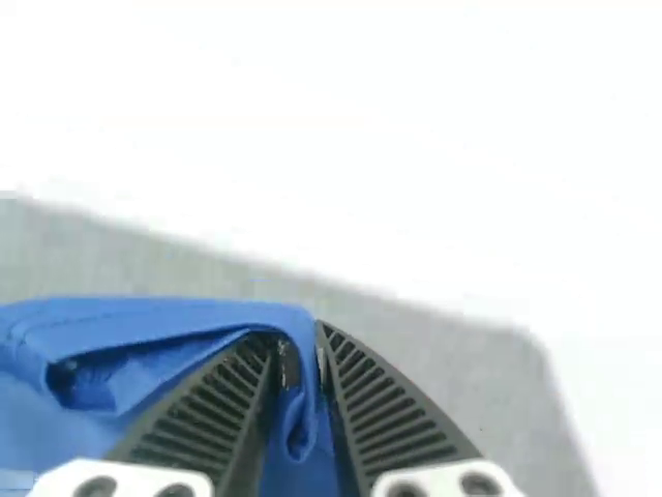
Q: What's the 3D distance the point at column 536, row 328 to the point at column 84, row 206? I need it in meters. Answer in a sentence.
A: In the real scene, the point at column 536, row 328 and the point at column 84, row 206 are separated by 0.604 meters, point to point.
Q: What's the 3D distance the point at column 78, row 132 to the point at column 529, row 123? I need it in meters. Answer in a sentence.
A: In the real scene, the point at column 78, row 132 and the point at column 529, row 123 are separated by 0.448 meters, point to point.
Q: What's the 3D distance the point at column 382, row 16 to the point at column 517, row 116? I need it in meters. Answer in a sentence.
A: In the real scene, the point at column 382, row 16 and the point at column 517, row 116 are separated by 0.169 meters, point to point.
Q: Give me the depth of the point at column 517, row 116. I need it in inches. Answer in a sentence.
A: From where the picture was taken, the point at column 517, row 116 is about 18.4 inches away.
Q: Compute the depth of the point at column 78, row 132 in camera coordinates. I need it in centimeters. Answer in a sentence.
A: The camera sees the point at column 78, row 132 at a depth of 45.8 centimeters.
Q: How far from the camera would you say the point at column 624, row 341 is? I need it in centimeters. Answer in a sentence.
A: The estimated depth of the point at column 624, row 341 from the camera is 56.4 centimeters.
